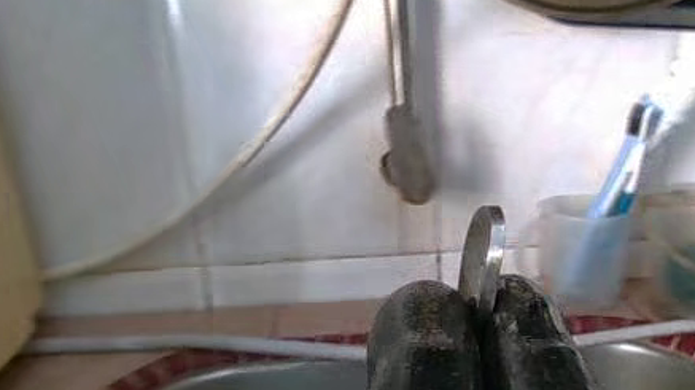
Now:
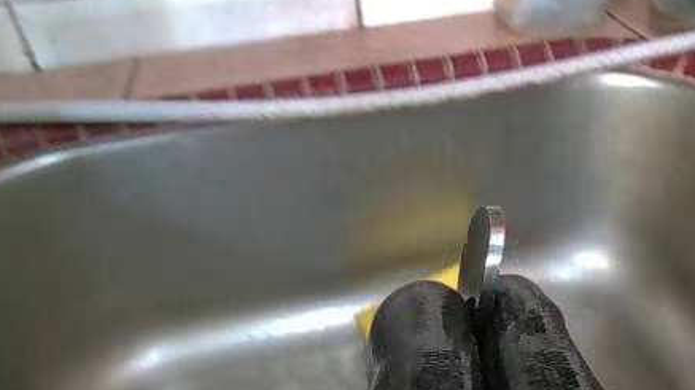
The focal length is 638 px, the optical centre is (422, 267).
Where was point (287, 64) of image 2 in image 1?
hidden
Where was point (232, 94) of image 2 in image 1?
[347, 340]
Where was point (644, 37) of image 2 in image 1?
[648, 319]
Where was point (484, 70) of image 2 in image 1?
hidden
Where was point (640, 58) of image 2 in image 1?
[644, 335]
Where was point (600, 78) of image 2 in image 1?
[614, 347]
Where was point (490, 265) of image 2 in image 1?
on the gripper
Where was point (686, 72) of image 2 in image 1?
[678, 348]
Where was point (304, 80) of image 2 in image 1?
hidden
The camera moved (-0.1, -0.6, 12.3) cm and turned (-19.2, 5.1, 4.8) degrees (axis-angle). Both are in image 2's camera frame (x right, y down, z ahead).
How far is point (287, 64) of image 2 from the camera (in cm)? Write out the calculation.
Same point in image 1: hidden, so can't triangulate
Depth by eye ≈ 35.7 cm
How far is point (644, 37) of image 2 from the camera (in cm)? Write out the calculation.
Same point in image 1: (648, 319)
Lens distortion: small
Corrected for the turn = (648, 319) rotated by (19.2, -5.1, -4.8) degrees = (586, 86)
Parallax in x = 586 - 644 = -58 px
Pixels from centre = 586 - 422 = 164 px
Depth = (focal length × move right - pixels from centre × move ahead) / parallax = (638 × (-0.1) - 164 × 12.3) / (-58) = (-63.8 - 2017.2) / (-58) = -2081 / (-58) = 35.9 cm
